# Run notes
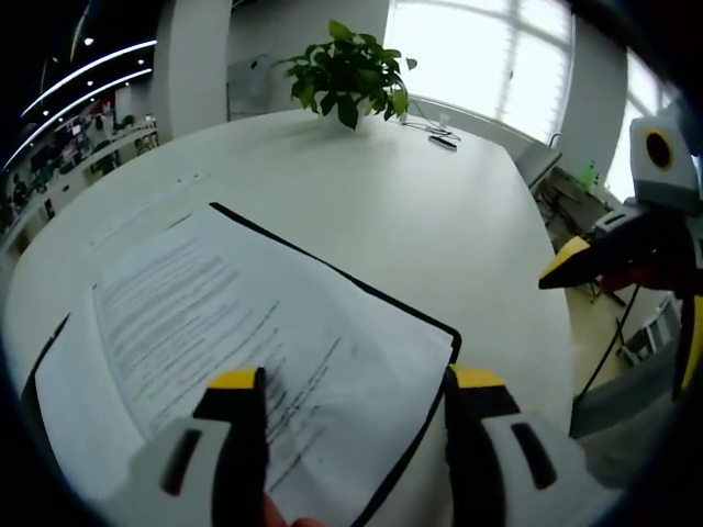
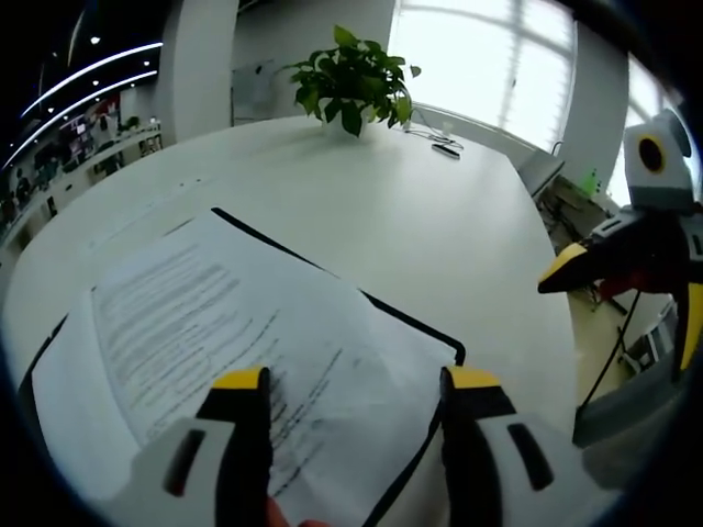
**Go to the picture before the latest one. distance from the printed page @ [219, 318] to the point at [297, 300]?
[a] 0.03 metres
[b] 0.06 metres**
b

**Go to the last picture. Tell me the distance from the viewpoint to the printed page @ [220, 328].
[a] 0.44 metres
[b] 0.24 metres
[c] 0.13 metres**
c

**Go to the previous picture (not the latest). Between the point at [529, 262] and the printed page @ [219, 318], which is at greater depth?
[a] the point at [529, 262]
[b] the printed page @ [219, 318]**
a

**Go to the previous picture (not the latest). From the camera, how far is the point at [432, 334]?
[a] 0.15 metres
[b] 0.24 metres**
a

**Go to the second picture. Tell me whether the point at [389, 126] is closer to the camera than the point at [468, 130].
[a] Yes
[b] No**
a

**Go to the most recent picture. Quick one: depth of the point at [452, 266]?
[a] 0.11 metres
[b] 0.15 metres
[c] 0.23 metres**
c

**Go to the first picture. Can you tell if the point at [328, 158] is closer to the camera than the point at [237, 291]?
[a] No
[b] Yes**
a

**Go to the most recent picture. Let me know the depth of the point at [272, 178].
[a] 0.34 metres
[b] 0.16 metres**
a

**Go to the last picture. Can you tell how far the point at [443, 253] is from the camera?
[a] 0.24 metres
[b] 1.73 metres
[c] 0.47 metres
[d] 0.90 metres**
a

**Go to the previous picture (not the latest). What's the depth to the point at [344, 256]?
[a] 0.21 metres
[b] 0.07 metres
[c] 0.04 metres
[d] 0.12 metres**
a

